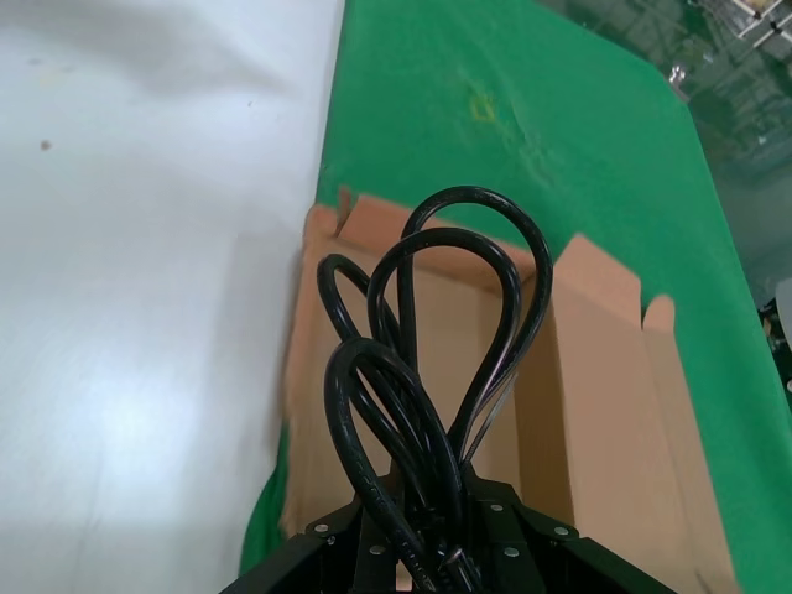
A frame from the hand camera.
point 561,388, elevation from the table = 2 inches
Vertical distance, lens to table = 13 inches
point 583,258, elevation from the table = 2 inches
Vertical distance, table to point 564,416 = 2 inches
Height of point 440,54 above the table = 0 inches
